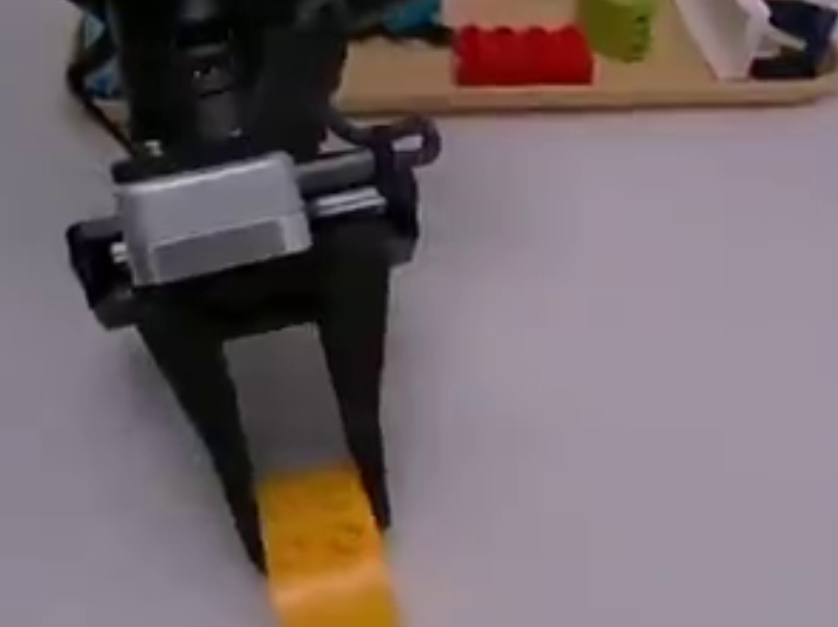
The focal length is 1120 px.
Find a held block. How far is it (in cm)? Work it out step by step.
Position in the image: (326, 571)
Endpoints: (268, 575), (389, 555)
Apparent size = sqrt((389 - 268)**2 + (575 - 555)**2) = 123 px
True size ~ 3.3 cm
Distance = focal length * true size / apparent size = 1120 * 3.3 / 123 = 30.0 cm
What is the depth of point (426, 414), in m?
0.377
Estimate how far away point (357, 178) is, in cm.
31.8
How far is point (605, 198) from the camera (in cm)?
47.6
